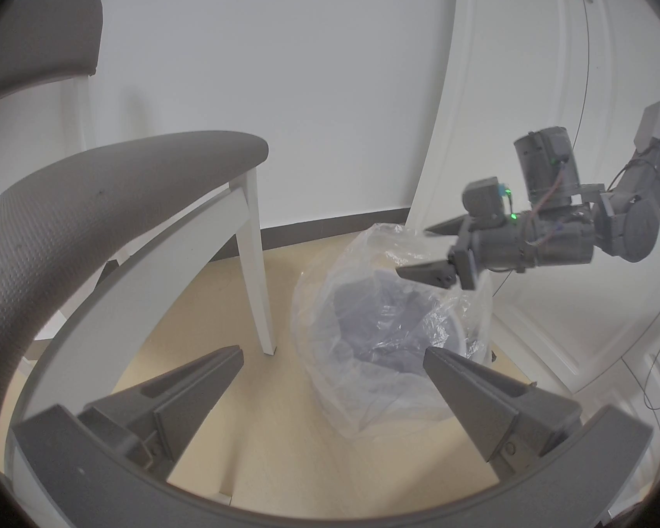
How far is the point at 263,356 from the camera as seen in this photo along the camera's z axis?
0.43 metres

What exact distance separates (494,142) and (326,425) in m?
0.76

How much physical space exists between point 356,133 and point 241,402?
2.765ft

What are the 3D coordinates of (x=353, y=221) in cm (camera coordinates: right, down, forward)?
(10.3, -19.0, 87.2)

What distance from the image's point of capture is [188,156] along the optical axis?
0.10m

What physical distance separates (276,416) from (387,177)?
91.6cm

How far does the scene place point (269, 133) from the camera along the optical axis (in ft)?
1.64

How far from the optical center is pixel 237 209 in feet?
0.65

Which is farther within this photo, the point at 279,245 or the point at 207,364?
the point at 279,245

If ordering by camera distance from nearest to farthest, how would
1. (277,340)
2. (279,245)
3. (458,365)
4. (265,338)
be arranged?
(458,365), (265,338), (277,340), (279,245)

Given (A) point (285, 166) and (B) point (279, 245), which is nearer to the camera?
(A) point (285, 166)

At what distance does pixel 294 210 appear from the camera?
708 mm

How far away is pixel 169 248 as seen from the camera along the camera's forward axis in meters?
0.11

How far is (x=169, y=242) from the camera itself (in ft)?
0.36

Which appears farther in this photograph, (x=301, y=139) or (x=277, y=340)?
(x=301, y=139)

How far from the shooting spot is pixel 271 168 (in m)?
0.57

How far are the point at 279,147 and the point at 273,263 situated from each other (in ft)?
1.26

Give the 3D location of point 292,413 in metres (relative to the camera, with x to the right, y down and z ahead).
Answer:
(-0.074, 0.301, 0.347)

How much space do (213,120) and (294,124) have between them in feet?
0.77

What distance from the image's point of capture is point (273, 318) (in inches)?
20.59

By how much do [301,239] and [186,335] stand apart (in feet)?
1.73

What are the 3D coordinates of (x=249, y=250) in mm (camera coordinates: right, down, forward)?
(-108, -17, 255)

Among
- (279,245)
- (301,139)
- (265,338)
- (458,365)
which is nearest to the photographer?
(458,365)
